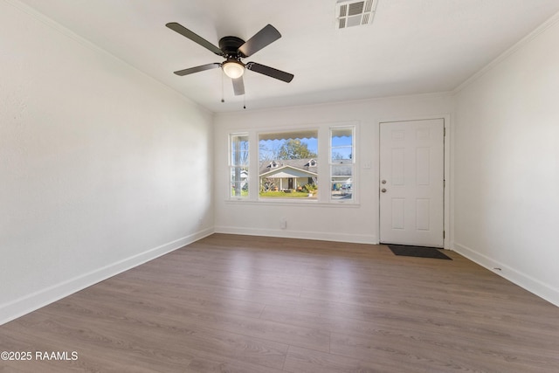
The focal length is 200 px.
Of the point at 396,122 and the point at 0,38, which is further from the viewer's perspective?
the point at 396,122

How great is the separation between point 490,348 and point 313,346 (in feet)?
3.84

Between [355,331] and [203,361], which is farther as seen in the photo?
[355,331]

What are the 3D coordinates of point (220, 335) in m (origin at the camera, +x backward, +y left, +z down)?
(-1.48, 0.43, 1.08)

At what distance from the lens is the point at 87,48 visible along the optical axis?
219cm

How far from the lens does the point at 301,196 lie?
4.19 meters

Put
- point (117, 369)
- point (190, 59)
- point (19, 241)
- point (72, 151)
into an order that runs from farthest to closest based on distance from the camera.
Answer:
point (190, 59) > point (72, 151) > point (19, 241) > point (117, 369)

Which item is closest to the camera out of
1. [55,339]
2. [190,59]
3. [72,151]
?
[55,339]

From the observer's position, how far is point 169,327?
1568mm

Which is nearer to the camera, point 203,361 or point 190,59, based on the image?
point 203,361

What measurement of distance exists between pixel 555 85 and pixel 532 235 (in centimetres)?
145

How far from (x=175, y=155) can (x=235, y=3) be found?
95.7 inches

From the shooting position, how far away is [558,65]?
184 cm

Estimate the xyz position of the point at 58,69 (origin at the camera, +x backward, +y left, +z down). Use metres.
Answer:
(-1.96, 2.12, -1.12)

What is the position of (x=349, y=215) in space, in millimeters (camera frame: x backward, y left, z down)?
(-3818, -1312, 538)

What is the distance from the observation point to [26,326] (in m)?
1.58

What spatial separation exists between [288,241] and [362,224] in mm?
1403

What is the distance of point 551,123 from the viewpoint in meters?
1.91

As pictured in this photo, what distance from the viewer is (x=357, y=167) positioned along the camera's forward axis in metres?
3.78

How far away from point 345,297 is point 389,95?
331cm

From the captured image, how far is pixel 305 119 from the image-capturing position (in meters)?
4.00

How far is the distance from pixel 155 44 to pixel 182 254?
2754 mm

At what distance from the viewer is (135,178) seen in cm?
275
